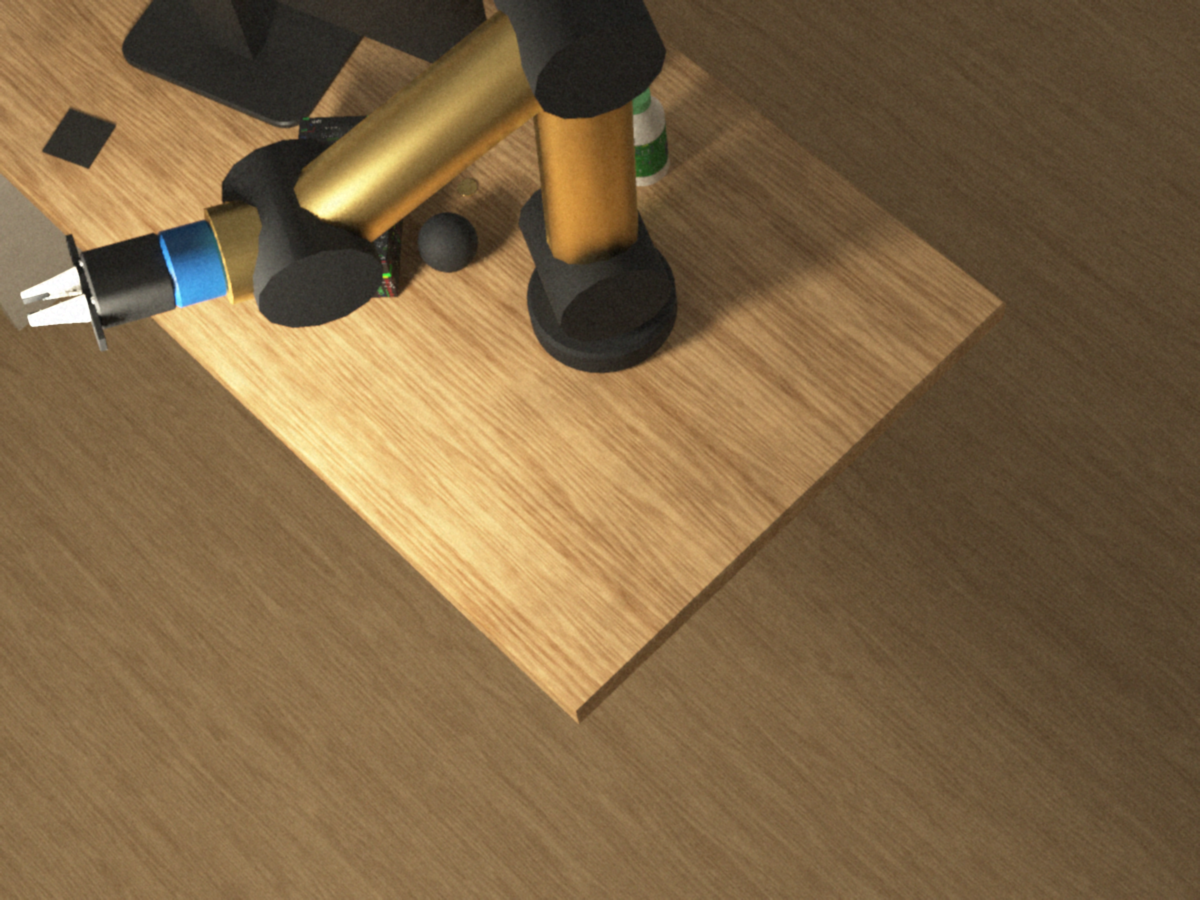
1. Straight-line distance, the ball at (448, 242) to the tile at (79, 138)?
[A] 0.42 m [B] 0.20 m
[A]
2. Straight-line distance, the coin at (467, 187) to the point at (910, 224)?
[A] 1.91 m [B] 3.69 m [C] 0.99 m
[C]
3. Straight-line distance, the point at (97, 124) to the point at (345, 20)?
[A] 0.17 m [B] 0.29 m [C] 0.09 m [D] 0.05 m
[B]
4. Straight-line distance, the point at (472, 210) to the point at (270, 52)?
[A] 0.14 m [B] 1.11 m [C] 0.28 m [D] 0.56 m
[C]
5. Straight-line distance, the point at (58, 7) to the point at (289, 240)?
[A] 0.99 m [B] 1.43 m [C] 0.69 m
[C]
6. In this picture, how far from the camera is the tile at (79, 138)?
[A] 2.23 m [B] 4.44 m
[A]
